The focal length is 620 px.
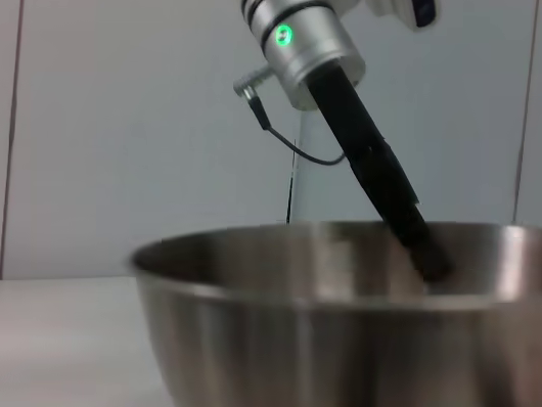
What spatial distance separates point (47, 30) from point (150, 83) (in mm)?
136

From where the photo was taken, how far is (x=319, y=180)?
934mm

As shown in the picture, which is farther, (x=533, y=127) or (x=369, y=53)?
(x=369, y=53)

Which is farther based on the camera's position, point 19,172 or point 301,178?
point 301,178

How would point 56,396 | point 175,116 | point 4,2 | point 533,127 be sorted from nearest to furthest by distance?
1. point 56,396
2. point 533,127
3. point 4,2
4. point 175,116

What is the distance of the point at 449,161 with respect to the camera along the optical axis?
0.737 metres

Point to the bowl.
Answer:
(374,331)

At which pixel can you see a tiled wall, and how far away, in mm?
(98, 97), 793 mm

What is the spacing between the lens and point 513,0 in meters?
0.663

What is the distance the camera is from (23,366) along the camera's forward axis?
0.497 m

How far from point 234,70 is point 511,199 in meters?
0.413

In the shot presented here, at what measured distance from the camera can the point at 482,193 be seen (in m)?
0.698

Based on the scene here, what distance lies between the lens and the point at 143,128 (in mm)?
825

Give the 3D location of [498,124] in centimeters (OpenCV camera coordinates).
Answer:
(25.3, -8.8, 68.1)

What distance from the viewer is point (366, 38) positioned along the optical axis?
0.849 m

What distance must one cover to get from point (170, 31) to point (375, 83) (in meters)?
0.282

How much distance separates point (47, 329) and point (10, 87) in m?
0.319

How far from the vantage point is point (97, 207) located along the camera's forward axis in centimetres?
81.5

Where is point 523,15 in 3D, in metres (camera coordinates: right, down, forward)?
(0.271, -0.202, 0.655)
